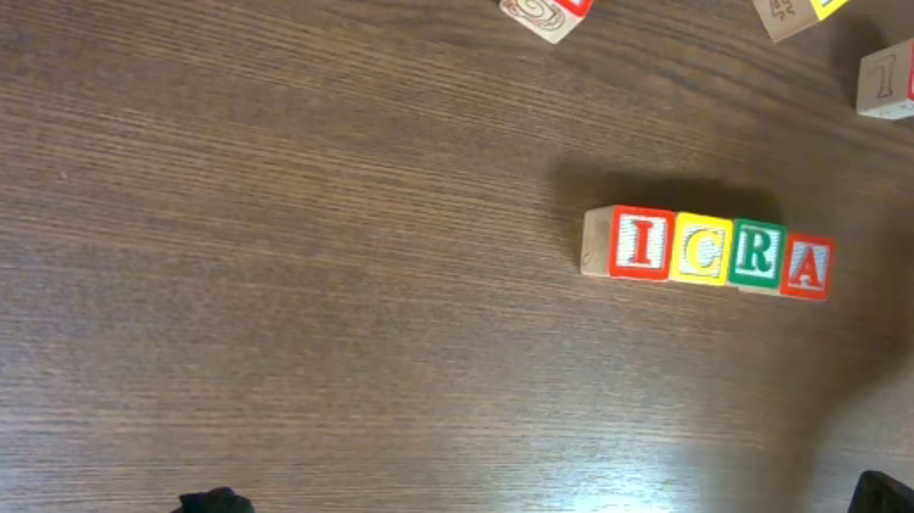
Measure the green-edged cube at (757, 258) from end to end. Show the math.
Actual size ≈ 3.0 cm
Opposite edges: (753, 289), (762, 223)
Apparent size = √((762 - 753)² + (289 - 223)²) = 67 px
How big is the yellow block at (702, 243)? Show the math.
Actual size ≈ 2.9 cm
Opposite edges: (697, 282), (706, 218)
Apparent size = √((706 - 697)² + (282 - 218)²) = 65 px
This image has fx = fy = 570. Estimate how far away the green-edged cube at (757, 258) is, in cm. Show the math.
Distance from the camera = focal length × actual size / apparent size = 570 × 3.0 / 67 = 25.5 cm
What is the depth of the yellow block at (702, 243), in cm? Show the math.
Distance from the camera = focal length × actual size / apparent size = 570 × 2.9 / 65 = 25.4 cm
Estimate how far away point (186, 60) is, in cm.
20.8
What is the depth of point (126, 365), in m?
0.213
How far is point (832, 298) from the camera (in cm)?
31.8
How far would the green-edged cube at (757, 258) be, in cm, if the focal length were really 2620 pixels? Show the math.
Distance from the camera = focal length × actual size / apparent size = 2620 × 3.0 / 67 = 117.3 cm
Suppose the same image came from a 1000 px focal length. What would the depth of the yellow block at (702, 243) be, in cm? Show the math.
Distance from the camera = focal length × actual size / apparent size = 1000 × 2.9 / 65 = 44.6 cm
